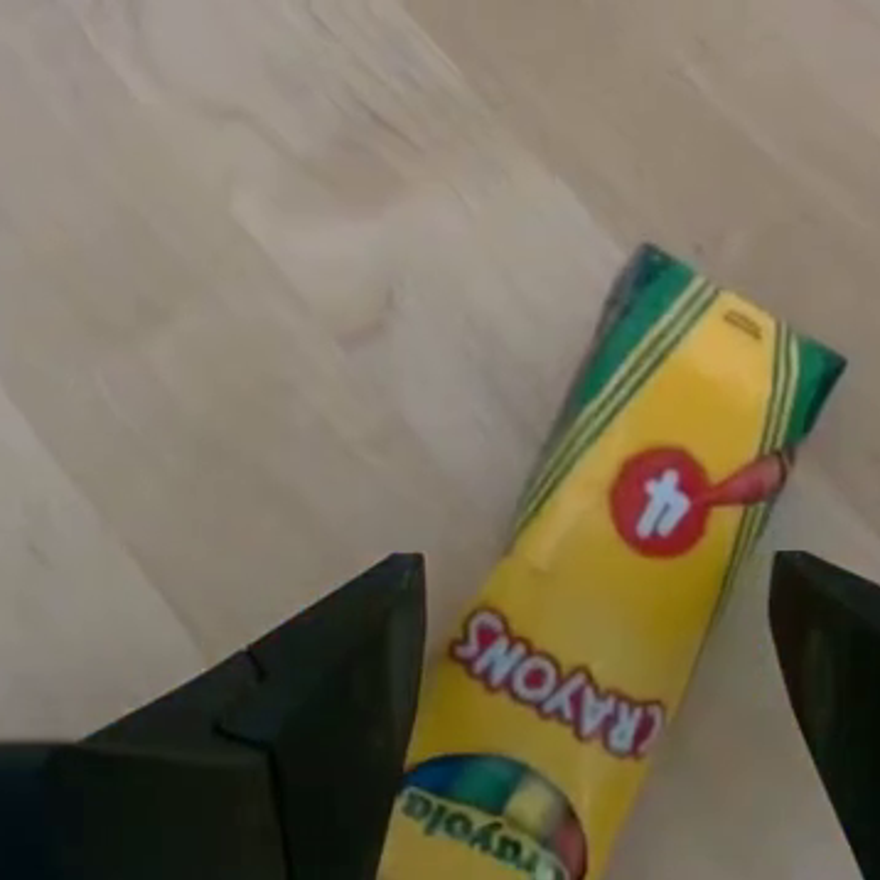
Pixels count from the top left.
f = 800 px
Q: How far do you have to raise or lower the gripper, in its own frame, to point straight at the glossy yellow crayon box at pixel x=561, y=664 (m)? Count up as positive.
A: -0.007
Q: Estimate how far from the lens the glossy yellow crayon box at pixel x=561, y=664 is. [m]
A: 0.103
Q: lateral delta fingertips to the glossy yellow crayon box at pixel x=561, y=664
[m] Use signs: + is left.
A: 0.005
